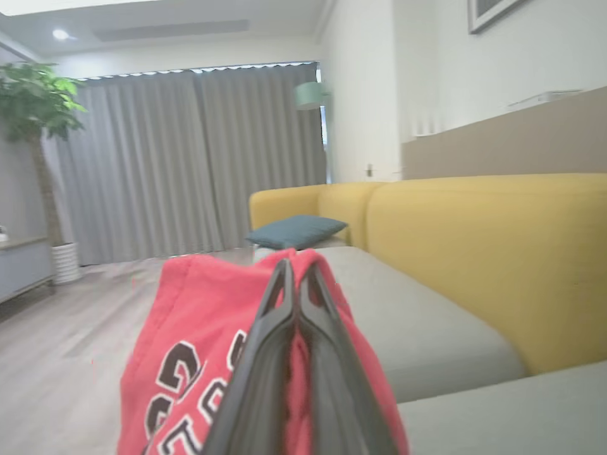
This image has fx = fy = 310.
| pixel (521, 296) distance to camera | 0.69 m |
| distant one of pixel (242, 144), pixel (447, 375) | pixel (242, 144) |
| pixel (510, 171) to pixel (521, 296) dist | 0.58 m |
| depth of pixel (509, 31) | 1.35 m |
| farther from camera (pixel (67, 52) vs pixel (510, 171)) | pixel (67, 52) |
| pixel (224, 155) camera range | 3.68 m |
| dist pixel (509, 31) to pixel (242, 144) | 2.86 m |
